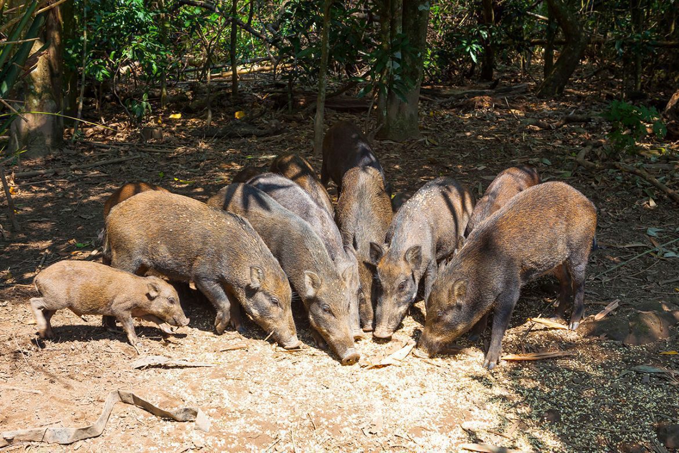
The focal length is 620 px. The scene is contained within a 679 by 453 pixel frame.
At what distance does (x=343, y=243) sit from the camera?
259 inches

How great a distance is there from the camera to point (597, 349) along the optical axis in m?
5.27

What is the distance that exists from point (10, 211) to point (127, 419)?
4002mm

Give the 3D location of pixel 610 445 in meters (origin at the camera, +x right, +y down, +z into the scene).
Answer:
(1.85, 1.49, 4.23)

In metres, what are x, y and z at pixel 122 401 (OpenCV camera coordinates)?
(-1.49, 1.20, 4.26)

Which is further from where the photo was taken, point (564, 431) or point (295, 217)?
point (295, 217)

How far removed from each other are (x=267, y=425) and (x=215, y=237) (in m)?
1.97

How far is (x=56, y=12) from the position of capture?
9.41m

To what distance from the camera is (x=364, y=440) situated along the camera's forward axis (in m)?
4.18

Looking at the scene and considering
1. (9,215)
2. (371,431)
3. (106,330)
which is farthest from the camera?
(9,215)

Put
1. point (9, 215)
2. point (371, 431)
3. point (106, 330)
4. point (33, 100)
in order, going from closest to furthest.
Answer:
point (371, 431) → point (106, 330) → point (9, 215) → point (33, 100)

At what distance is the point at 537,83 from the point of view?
522 inches

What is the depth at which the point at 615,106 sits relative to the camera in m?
8.47

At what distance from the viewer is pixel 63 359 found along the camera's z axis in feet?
15.6

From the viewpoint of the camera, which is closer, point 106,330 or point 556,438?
point 556,438

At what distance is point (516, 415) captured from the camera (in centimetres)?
451

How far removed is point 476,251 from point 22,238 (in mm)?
5050

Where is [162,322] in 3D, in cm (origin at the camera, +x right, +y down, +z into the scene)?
(-153, 83, 537)

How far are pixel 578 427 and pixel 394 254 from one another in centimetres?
225

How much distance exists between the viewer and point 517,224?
5.62 m

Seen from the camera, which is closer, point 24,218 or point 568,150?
point 24,218

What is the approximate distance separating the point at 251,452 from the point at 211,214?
2.44 metres

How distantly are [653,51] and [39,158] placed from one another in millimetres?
10559
